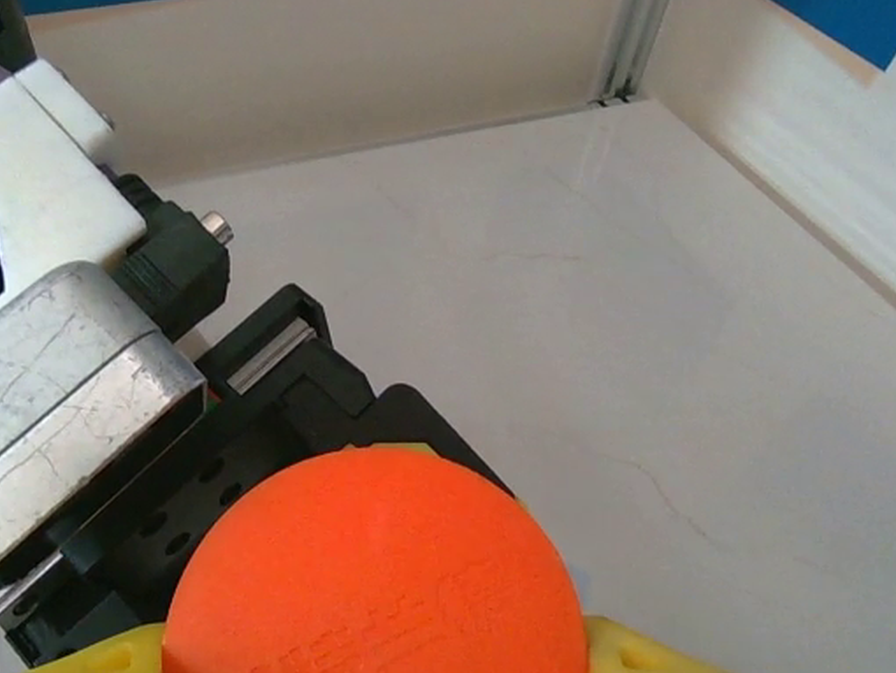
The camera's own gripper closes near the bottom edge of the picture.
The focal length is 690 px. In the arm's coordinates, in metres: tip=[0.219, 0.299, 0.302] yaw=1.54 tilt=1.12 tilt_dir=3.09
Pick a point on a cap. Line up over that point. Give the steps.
Cap: at (373, 647)
Where the gripper would land: (378, 663)
Gap right in the image ≈ -0.002 m
Gap up in the image ≈ -0.005 m, after correcting for the viewing angle (in raw pixels, the point is above the landing spot)
Image right, in the arm's axes = (cos(yaw), sin(yaw)) = (cos(1.54), sin(1.54)) = (0.031, 1.000)
Image up, in the arm's axes = (-sin(yaw), cos(yaw)) = (-1.000, 0.031)
Move = gap right × image right + gap up × image up = -0.002 × (0.031, 1.000) + (-0.005) × (-1.000, 0.031) = (0.005, -0.002) m
New position = tip + move = (0.219, 0.299) + (0.005, -0.002) = (0.224, 0.297) m
Distance to move = √(0.005² + (-0.002)²) = 0.005 m
Lined up before the move (within 0.02 m)? 0.005 < 0.02, so yes
